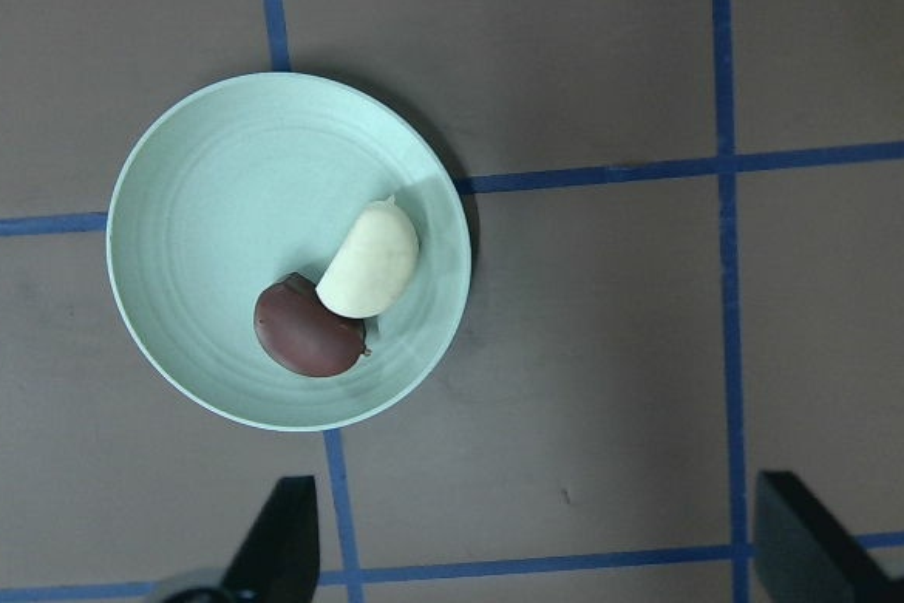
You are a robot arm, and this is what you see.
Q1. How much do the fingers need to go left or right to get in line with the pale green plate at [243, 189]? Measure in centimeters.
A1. left: 14.5

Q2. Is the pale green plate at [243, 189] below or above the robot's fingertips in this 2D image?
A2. above

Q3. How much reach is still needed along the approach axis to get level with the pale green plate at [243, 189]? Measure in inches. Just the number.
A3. 10.1

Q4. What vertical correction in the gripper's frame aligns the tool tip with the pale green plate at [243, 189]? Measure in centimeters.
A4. up: 5.7

